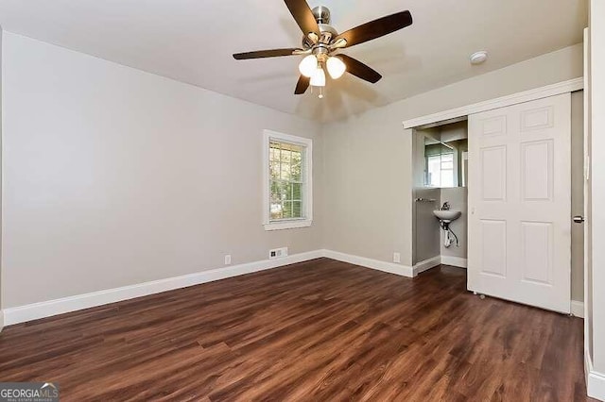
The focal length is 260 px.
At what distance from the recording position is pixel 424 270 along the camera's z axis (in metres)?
4.17

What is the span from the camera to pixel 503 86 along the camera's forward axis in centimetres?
299

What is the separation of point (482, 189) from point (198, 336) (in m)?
3.41

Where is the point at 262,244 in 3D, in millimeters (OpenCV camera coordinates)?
(-643, 704, 4238)

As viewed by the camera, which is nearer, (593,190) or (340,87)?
(593,190)

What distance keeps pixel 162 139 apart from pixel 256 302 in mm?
2276

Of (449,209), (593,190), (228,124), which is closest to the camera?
(593,190)

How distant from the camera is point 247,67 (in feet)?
9.87

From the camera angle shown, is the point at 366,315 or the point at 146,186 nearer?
the point at 366,315

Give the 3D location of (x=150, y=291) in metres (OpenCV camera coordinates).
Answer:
(-1.81, 1.08, 3.15)

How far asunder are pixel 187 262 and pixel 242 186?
131cm

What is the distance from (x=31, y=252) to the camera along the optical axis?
8.17 ft

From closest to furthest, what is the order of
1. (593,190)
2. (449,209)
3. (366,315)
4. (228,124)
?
(593,190) → (366,315) → (228,124) → (449,209)

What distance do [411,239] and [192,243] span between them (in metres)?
3.07

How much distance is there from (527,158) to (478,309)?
1681mm

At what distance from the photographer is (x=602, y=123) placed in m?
1.54

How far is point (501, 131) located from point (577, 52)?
34.6 inches

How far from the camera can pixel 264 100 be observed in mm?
4000

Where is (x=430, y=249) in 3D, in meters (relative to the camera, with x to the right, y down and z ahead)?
(2.11, 0.80, 4.37)

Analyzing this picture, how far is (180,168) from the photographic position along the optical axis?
340 centimetres

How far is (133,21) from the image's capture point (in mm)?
2260

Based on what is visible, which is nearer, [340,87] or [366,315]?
[366,315]

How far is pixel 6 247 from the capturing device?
2.38 m
